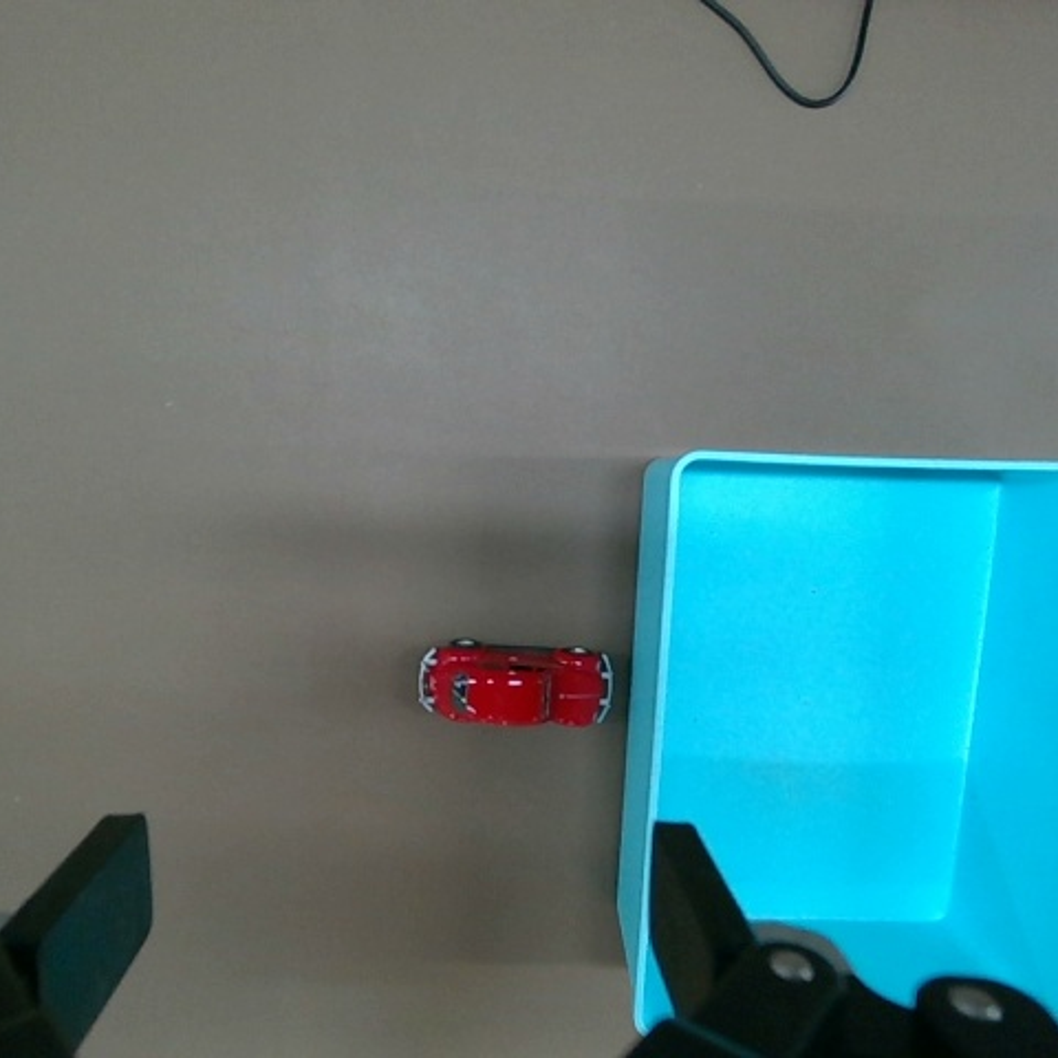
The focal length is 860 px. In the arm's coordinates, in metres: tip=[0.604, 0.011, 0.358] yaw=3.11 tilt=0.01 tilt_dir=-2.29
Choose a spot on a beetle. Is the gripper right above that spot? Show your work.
Beetle: at (510, 686)
Where the gripper would land: (438, 564)
Error right in the image ≈ 0.041 m
Error up in the image ≈ -0.064 m
Image right, in the arm's axes = (cos(yaw), sin(yaw)) = (cos(3.11), sin(3.11)) = (-1.000, 0.032)
Image up, in the arm's axes = (-sin(yaw), cos(yaw)) = (-0.032, -1.000)
Move = error right × image right + error up × image up = 0.041 × (-1.000, 0.032) + (-0.064) × (-0.032, -1.000) = (-0.039, 0.065) m
Goal = tip + move = (0.604, 0.011) + (-0.039, 0.065) = (0.565, 0.076) m
Distance to move = √((-0.039)² + 0.065²) = 0.076 m
Lined up (within 0.02 m)? 0.076 ≥ 0.02, so no
